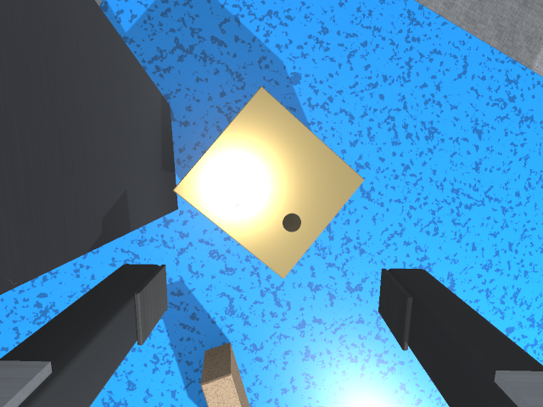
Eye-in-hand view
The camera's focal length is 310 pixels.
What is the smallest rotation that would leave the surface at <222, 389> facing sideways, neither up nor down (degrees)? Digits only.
90
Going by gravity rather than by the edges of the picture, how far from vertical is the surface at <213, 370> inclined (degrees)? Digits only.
0
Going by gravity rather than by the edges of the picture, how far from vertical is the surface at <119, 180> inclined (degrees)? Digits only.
0
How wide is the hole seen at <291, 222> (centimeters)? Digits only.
1
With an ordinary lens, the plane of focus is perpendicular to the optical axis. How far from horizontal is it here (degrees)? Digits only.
9
